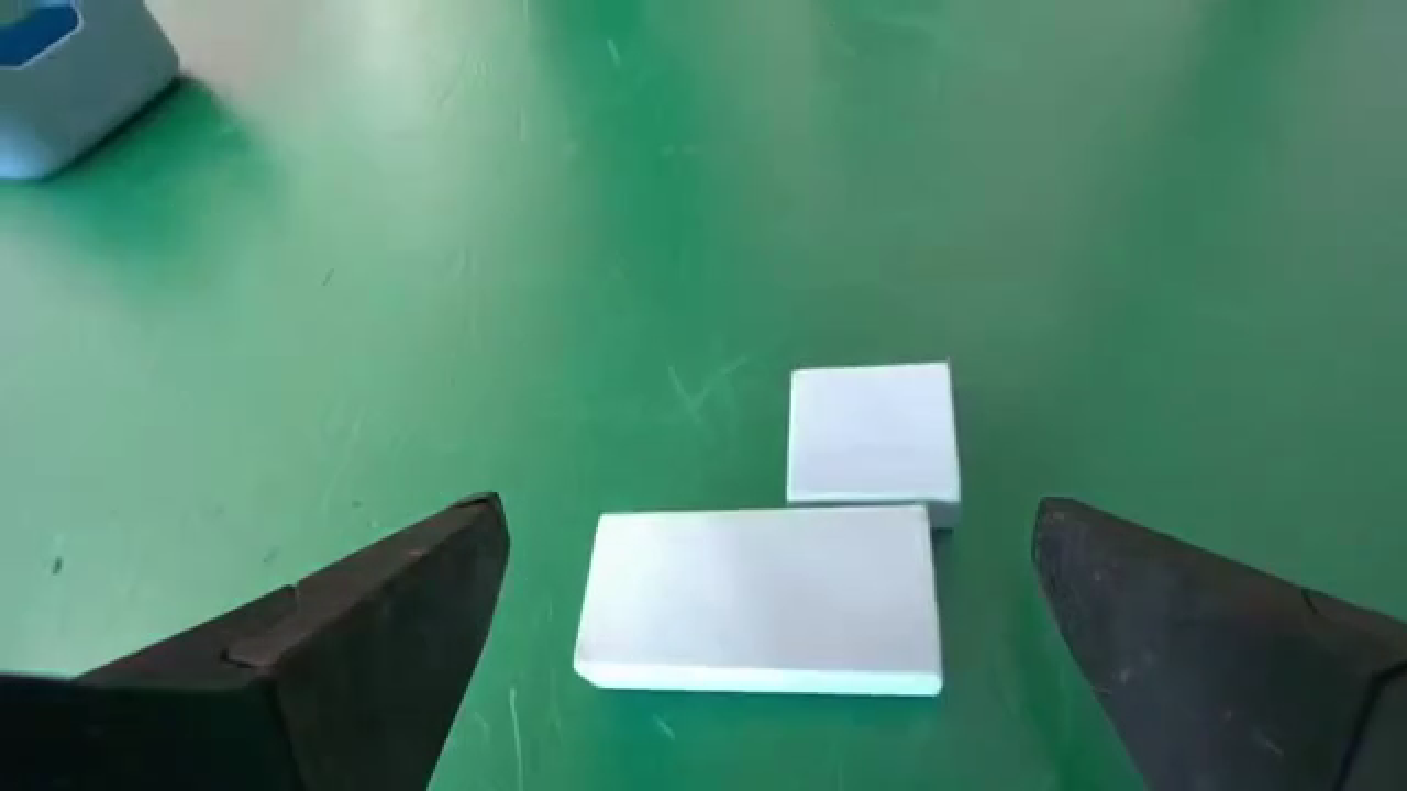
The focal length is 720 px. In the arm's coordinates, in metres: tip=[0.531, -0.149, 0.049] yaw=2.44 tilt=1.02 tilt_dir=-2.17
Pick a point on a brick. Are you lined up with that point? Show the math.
Brick: pixel (759, 598)
Spot straight below the gripper: (780, 551)
Error right in the picture ≈ -0.003 m
Error up in the picture ≈ -0.007 m
Picture right, in the arm's axes = (cos(yaw), sin(yaw)) = (cos(2.44), sin(2.44)) = (-0.764, 0.645)
Picture up, in the arm's axes = (-sin(yaw), cos(yaw)) = (-0.645, -0.764)
Move = error right * picture right + error up * picture up = -0.003 * (-0.764, 0.645) + (-0.007) * (-0.645, -0.764) = (0.007, 0.003) m
Goal = tip + move = (0.531, -0.149) + (0.007, 0.003) = (0.538, -0.146) m
Distance to move = sqrt(0.007^2 + 0.003^2) = 0.008 m
Lined up (within 0.02 m)? 0.008 < 0.02, so yes
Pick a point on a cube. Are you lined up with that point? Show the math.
Cube: pixel (873, 431)
Spot straight below the gripper: (780, 551)
Error right in the picture ≈ 0.017 m
Error up in the picture ≈ 0.021 m
Picture right, in the arm's axes = (cos(yaw), sin(yaw)) = (cos(2.44), sin(2.44)) = (-0.764, 0.645)
Picture up, in the arm's axes = (-sin(yaw), cos(yaw)) = (-0.645, -0.764)
Move = error right * picture right + error up * picture up = 0.017 * (-0.764, 0.645) + 0.021 * (-0.645, -0.764) = (-0.027, -0.005) m
Goal = tip + move = (0.531, -0.149) + (-0.027, -0.005) = (0.504, -0.154) m
Distance to move = sqrt((-0.027)^2 + (-0.005)^2) = 0.027 m
Lined up (within 0.02 m)? 0.027 >= 0.02, so no
